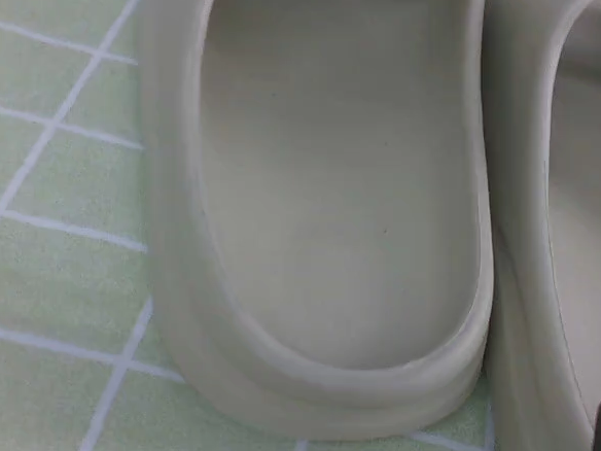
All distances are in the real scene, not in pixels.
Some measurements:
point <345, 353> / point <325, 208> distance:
6cm.
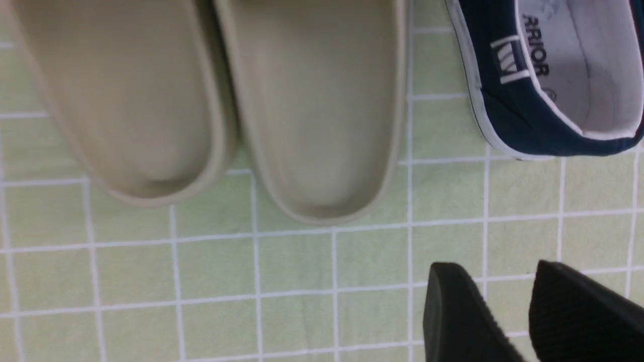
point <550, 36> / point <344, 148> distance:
13cm.
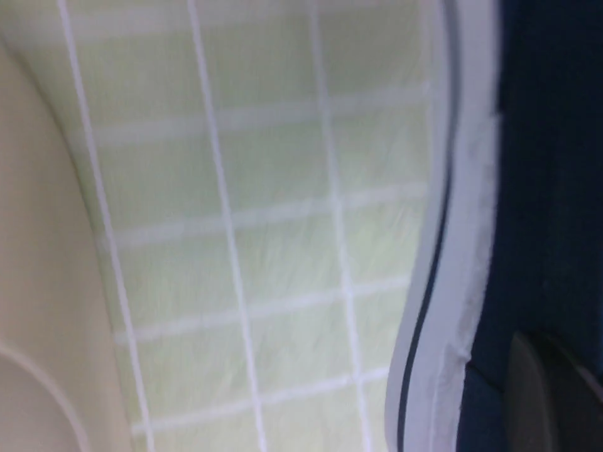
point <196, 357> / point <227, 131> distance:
10cm.
